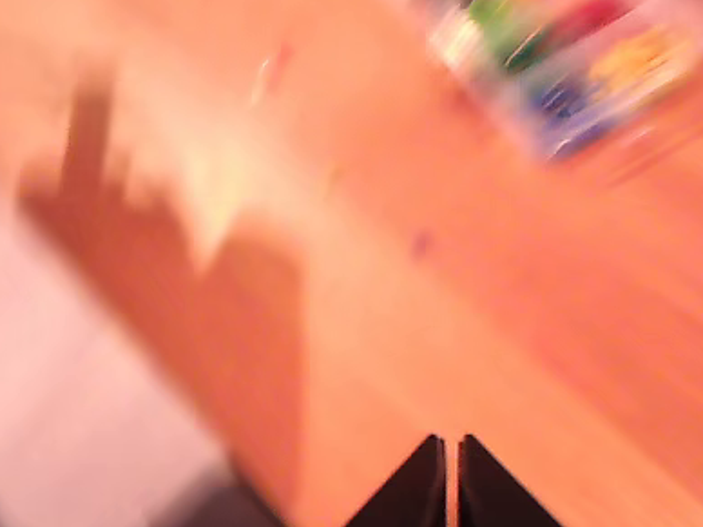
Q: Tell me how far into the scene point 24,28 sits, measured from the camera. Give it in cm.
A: 41.0 cm
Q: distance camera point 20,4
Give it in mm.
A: 420 mm
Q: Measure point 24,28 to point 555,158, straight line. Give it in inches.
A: 10.6 in
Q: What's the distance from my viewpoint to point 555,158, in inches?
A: 10.9 in
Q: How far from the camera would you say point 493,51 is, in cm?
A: 30.4 cm
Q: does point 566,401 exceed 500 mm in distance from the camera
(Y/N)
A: N
